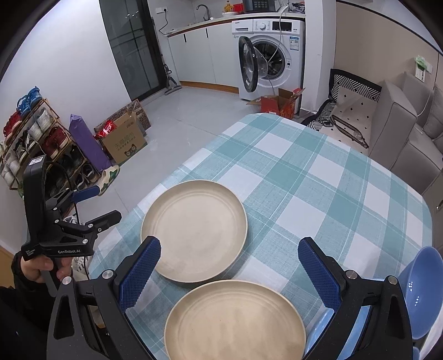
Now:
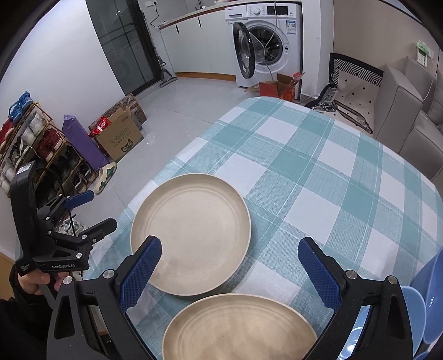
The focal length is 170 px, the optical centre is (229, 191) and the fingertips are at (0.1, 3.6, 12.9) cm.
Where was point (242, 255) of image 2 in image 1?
[238, 251]
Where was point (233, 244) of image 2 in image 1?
[231, 241]
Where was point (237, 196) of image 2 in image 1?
[236, 200]
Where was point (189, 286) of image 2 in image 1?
[191, 275]
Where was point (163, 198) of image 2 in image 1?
[170, 201]
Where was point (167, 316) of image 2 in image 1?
[169, 302]
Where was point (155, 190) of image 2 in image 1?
[164, 193]
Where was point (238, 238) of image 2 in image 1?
[235, 236]
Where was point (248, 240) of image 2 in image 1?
[244, 238]
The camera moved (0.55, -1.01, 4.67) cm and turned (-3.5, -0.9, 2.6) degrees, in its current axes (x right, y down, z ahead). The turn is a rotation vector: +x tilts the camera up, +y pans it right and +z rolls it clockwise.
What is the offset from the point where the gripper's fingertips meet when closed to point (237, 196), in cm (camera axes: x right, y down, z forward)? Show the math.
In image 1: (236, 200)
Lens distortion: small
Without the rotation = (236, 200) rotated by (3.5, 0.9, -2.6) degrees = (239, 189)
Parallax in y = 189 − 196 = -7 px, too small to triangulate
Depth ≈ 25.4 cm
Right of the camera = (x − centre x) × depth / focal length = (237 − 229) × 25.4 / 170 = 1.2 cm
Down from the camera = (y − centre y) × depth / focal length = (196 − 191) × 25.4 / 170 = 0.7 cm
Offset = (right, down, depth) − fingertips = (1.2, 0.7, 25.4) − (0.1, 3.6, 12.9) = (1.1, -2.9, 12.5) cm
If I closed now, would that point be between the fingertips? no
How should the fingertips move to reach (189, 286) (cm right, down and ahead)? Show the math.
In image 1: (191, 275)
Lens distortion: too large to triangulate
Depth ≈ 20.3 cm
Right of the camera ≈ -5.5 cm
Down from the camera ≈ 13.1 cm
Offset = (right, down, depth) − fingertips = (-5.5, 13.1, 20.3) − (0.1, 3.6, 12.9) = (-5.6, 9.5, 7.4) cm
If I closed now, would that point be between the fingertips? no
